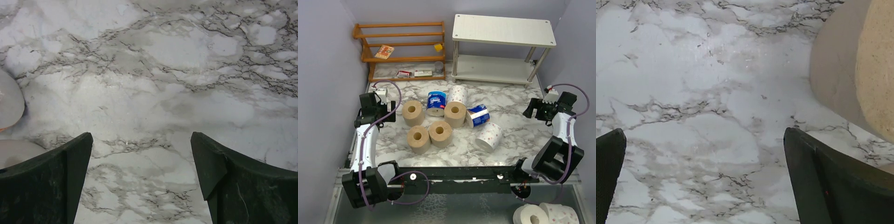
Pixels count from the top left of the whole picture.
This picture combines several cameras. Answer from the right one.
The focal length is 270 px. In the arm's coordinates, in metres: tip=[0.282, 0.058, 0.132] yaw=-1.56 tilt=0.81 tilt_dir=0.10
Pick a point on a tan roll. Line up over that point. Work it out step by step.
Tan roll: at (882, 62)
Where the gripper would land: (722, 110)
Gap right in the picture ≈ 0.096 m
Gap up in the picture ≈ 0.038 m
Picture right, in the arm's axes = (cos(yaw), sin(yaw)) = (cos(-1.56), sin(-1.56)) = (0.011, -1.000)
Picture up, in the arm's axes = (-sin(yaw), cos(yaw)) = (1.000, 0.011)
Move = gap right · picture right + gap up · picture up = 0.096 · (0.011, -1.000) + 0.038 · (1.000, 0.011) = (0.039, -0.096) m
Goal = tip + move = (0.282, 0.058) + (0.039, -0.096) = (0.321, -0.038) m
Distance to move = √(0.039² + (-0.096)²) = 0.104 m
Lined up before moving (within 0.02 m)? 0.104 ≥ 0.02, so no
